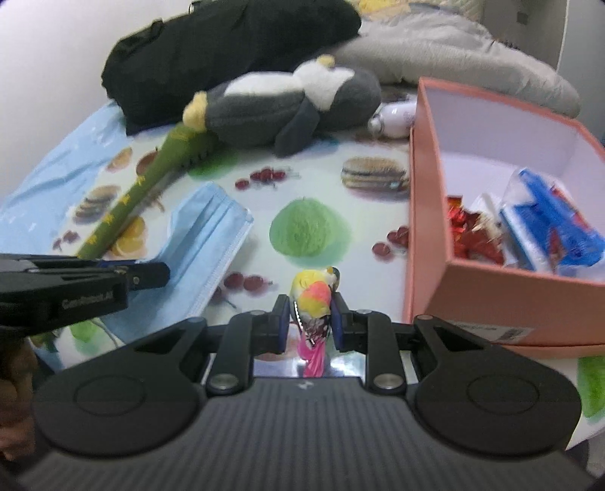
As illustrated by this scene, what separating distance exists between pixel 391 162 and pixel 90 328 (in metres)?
0.457

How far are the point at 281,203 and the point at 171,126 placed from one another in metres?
0.386

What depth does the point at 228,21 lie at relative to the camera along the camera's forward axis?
50.0 centimetres

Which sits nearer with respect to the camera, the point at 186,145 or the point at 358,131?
the point at 186,145

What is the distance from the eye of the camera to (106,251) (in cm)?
30.5

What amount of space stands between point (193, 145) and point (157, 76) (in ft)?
0.897

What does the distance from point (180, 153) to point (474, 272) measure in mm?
412

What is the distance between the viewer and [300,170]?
0.393 m

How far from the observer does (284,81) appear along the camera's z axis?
0.394 m

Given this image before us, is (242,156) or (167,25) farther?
(167,25)

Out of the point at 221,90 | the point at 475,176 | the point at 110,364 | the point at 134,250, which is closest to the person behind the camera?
the point at 110,364

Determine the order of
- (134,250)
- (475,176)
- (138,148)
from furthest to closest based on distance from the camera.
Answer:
(138,148) → (475,176) → (134,250)

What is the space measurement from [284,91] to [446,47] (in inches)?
18.00

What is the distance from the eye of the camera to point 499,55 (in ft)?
2.366

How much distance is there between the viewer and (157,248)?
0.308 meters

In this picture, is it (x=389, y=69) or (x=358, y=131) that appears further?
(x=389, y=69)

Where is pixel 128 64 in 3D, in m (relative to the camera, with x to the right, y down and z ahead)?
(-0.429, -0.403, 0.479)

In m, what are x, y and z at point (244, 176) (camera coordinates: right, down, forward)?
(-0.091, -0.082, 0.394)

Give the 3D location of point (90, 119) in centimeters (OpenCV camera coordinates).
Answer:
(-78.1, -40.7, 72.0)

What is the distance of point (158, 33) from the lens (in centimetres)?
49.6

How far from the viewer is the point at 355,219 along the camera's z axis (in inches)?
12.66

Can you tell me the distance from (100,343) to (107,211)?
23.3 cm

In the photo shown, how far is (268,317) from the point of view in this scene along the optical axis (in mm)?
101
